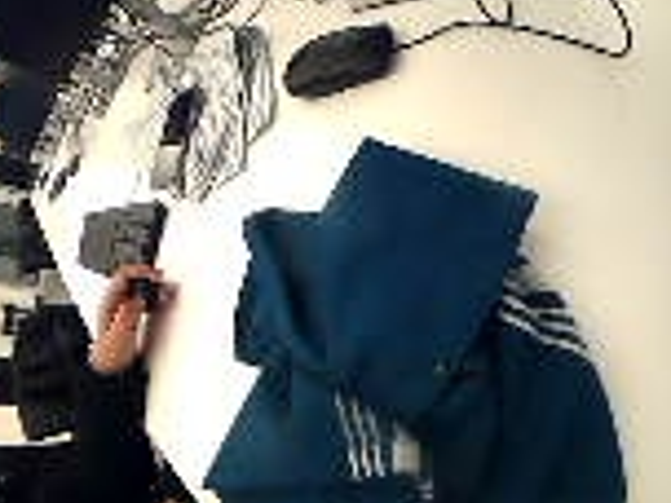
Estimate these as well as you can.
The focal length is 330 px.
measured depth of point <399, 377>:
15.9 cm
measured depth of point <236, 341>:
26.4 cm
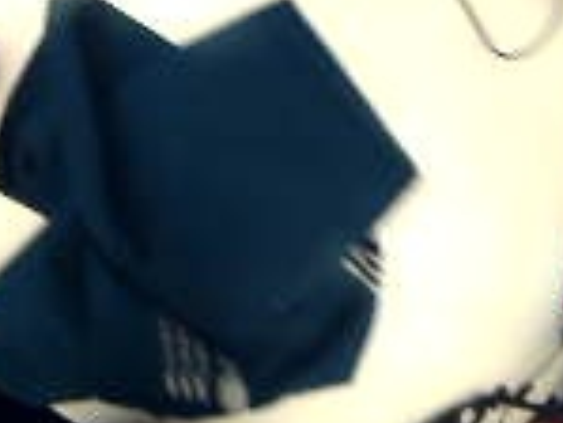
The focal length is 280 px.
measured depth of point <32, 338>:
13.1 cm
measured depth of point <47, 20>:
8.4 cm
